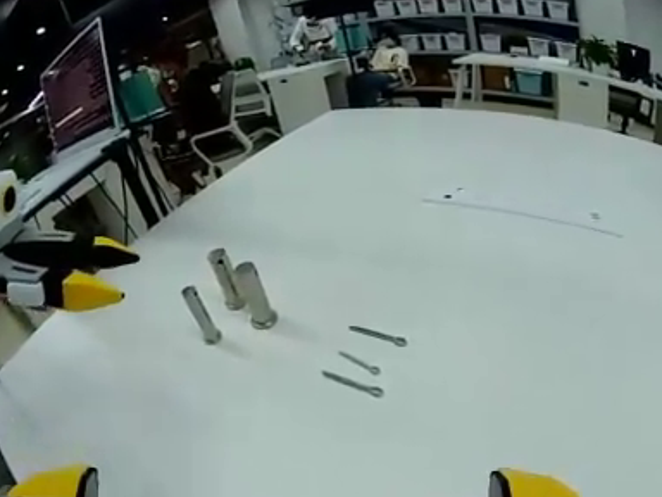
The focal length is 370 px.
Could you tell me how far apart pixel (100,61) and pixel (369,247) really are? Use centimetres. Write numbers in words.
Answer: Fifty-six centimetres
I want to know how far pixel (100,61) is from the camera. Use centimetres. Write numbers in words.
Answer: Fifty centimetres
Where along the depth axis is pixel (369,247), counting from the camera? Use centimetres. Write numbers in words.
Answer: Forty-three centimetres
depth from camera for pixel (61,268)
Use centimetres. Write numbers in words.
Answer: Twenty-four centimetres
